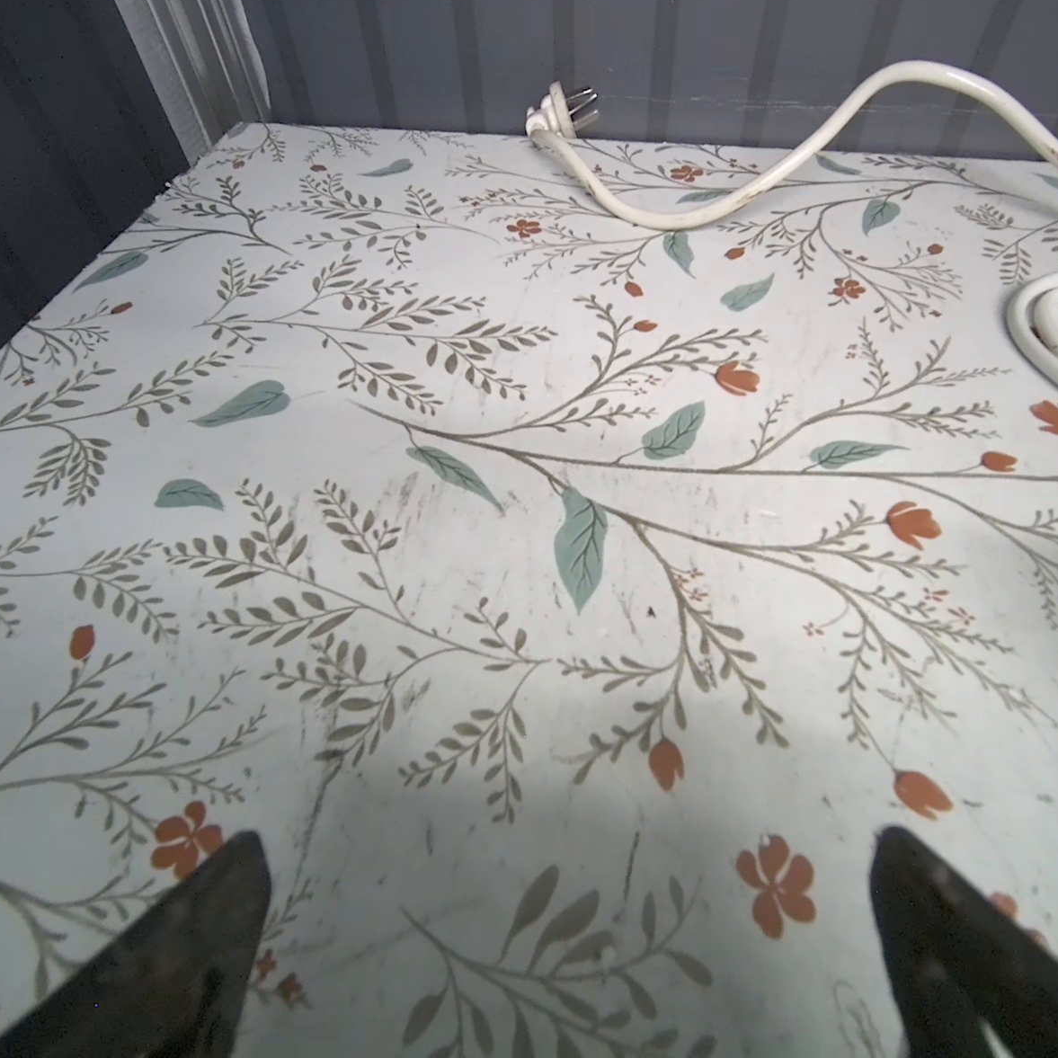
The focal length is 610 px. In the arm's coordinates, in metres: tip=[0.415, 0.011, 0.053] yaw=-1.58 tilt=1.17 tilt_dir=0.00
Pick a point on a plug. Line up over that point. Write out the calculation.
Plug: pixel (564, 111)
Spot straight below the gripper: (569, 916)
Gap right in the picture ≈ 0.002 m
Gap up in the picture ≈ 0.368 m
Picture right, in the arm's axes = (cos(yaw), sin(yaw)) = (cos(-1.58), sin(-1.58)) = (-0.009, -1.000)
Picture up, in the arm's axes = (-sin(yaw), cos(yaw)) = (1.000, -0.009)
Move = gap right × picture right + gap up × picture up = 0.002 × (-0.009, -1.000) + 0.368 × (1.000, -0.009) = (0.368, -0.005) m
New position = tip + move = (0.415, 0.011) + (0.368, -0.005) = (0.783, 0.006) m
Length of the move = √(0.368² + (-0.005)²) = 0.368 m
Lined up already (within 0.02 m)? 0.368 ≥ 0.02, so no
